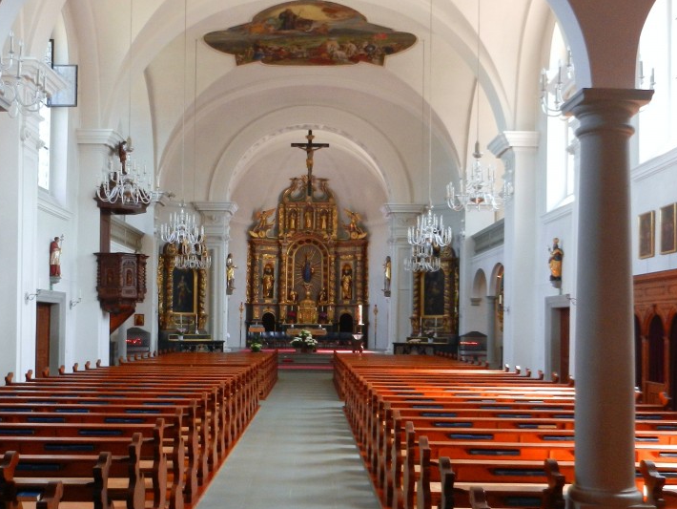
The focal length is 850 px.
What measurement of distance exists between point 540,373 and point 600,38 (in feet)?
30.8

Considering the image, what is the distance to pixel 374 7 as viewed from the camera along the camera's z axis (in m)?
18.5

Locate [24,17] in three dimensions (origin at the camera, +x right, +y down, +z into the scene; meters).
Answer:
(-4.64, -3.48, 12.57)

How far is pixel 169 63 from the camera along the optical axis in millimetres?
21493

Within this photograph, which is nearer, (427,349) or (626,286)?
(626,286)

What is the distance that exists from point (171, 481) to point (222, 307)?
19.9m

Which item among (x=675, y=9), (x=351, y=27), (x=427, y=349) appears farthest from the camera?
(x=427, y=349)

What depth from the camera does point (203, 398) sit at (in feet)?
28.7

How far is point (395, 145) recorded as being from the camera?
2593cm

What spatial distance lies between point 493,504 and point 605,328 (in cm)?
125

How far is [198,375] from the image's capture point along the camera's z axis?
12.4 m

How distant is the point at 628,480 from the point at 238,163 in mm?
22594

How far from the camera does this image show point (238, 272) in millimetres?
32652

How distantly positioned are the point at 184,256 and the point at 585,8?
52.9 ft

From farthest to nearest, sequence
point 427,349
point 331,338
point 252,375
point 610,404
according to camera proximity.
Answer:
1. point 331,338
2. point 427,349
3. point 252,375
4. point 610,404

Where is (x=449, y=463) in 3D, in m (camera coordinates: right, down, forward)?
(0.60, 1.13, 4.55)

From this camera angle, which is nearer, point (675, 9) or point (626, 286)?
point (626, 286)

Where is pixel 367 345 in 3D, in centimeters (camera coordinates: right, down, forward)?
(110, 346, 3231)

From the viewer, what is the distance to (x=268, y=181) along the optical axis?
33168 mm

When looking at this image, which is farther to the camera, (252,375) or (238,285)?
(238,285)

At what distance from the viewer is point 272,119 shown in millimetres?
26038

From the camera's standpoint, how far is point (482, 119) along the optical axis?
72.8 ft

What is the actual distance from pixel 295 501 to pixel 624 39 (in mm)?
4685
